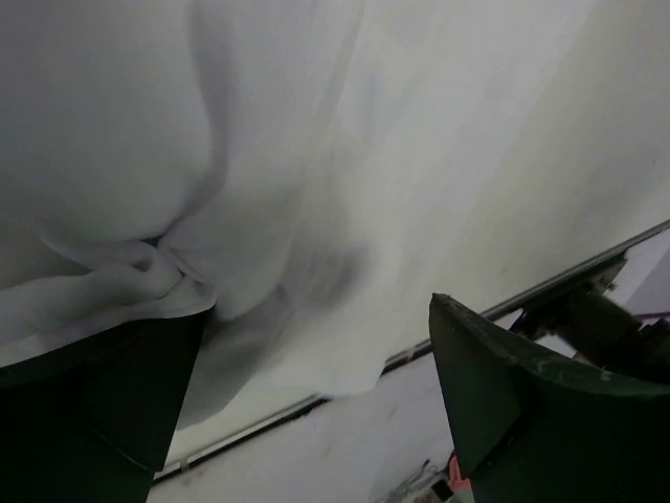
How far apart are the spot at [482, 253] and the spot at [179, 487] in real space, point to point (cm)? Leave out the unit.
22.6
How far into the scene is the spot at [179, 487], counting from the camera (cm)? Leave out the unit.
22.6
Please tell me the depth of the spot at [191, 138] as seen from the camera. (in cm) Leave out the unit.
11.3
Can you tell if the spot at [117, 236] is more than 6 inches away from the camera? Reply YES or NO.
NO
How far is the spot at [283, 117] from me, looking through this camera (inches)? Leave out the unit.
4.9
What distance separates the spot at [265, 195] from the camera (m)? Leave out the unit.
0.136
